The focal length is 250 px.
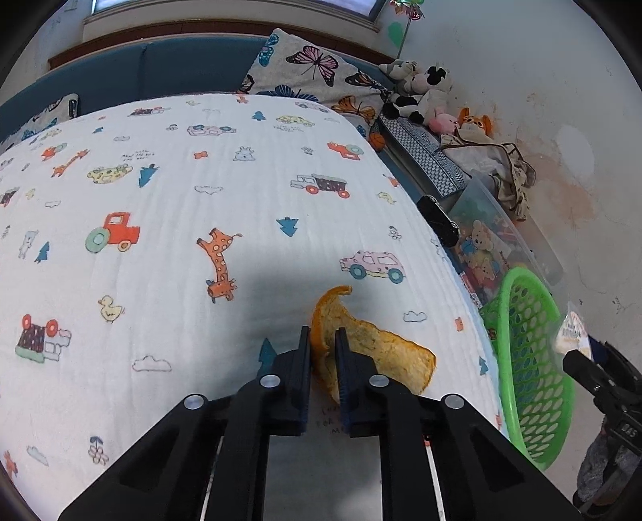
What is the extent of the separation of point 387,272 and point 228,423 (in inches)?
5.80

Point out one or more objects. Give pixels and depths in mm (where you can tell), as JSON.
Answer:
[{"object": "cartoon-print cloth", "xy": [180, 209], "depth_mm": 148}, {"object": "butterfly pillow", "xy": [308, 68], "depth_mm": 695}, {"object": "clear toy box", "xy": [498, 237]}]

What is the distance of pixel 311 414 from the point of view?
10.9 centimetres

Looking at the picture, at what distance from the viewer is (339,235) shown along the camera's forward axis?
0.181 m

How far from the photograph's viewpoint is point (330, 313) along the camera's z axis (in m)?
0.120

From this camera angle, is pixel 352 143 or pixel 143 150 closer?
pixel 143 150

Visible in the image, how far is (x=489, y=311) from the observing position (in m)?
0.229

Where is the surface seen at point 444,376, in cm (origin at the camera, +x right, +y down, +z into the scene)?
(8.5, 7.1, 14.3)

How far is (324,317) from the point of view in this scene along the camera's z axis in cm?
11.5

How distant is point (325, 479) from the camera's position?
0.091 metres

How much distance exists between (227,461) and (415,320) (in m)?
0.147

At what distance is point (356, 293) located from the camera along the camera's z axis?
0.517ft

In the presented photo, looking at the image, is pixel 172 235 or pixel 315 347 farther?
pixel 172 235

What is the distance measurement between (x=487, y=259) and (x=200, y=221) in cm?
73.6

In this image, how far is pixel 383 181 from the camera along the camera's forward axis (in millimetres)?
246

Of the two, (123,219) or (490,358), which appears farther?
(490,358)

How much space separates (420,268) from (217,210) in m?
0.161

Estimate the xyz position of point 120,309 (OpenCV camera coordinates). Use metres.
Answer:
(-0.109, 0.020, 0.101)
